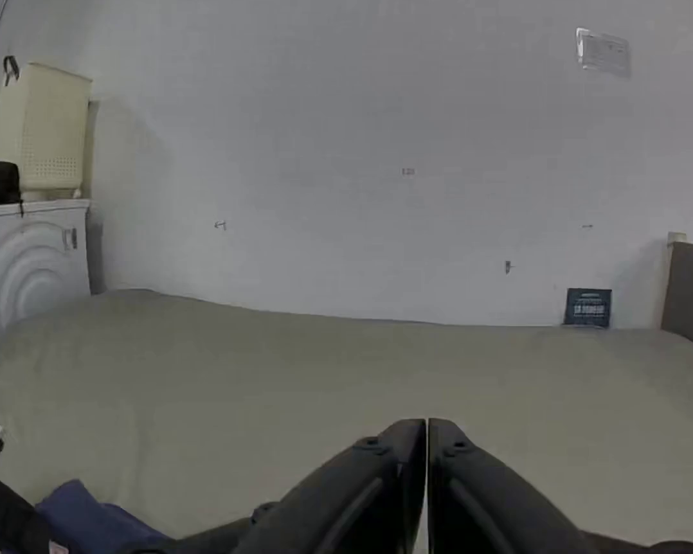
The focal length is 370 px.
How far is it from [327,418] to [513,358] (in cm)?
48.2

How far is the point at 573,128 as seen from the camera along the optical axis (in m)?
0.95

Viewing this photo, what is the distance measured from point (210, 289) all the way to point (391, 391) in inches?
33.71

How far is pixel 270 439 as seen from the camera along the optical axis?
0.50 m

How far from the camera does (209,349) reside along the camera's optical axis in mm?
820

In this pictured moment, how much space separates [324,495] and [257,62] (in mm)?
1328

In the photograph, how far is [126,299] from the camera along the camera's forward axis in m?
1.18

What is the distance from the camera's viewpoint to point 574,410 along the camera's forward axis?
528 millimetres

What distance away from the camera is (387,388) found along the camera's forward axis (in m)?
0.67

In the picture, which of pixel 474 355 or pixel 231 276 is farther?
pixel 231 276

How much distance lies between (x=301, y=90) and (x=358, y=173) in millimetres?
343

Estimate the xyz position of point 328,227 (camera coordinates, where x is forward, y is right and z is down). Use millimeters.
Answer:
(1156, -60, -154)

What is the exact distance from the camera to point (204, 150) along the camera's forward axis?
3.909 feet

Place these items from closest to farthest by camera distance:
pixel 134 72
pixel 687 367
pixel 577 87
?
pixel 687 367 → pixel 577 87 → pixel 134 72

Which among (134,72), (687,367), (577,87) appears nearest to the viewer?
(687,367)

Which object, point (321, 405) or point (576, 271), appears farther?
point (576, 271)

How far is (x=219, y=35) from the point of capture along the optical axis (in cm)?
110.8

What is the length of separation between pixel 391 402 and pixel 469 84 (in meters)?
0.96

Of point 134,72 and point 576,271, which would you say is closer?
point 576,271

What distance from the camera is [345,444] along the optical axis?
0.50 metres

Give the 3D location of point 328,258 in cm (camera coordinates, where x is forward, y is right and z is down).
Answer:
(117.3, -5.8, -6.0)

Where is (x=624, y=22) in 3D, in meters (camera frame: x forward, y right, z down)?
(0.823, 0.948, -0.934)

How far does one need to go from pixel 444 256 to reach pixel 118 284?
129.4 cm
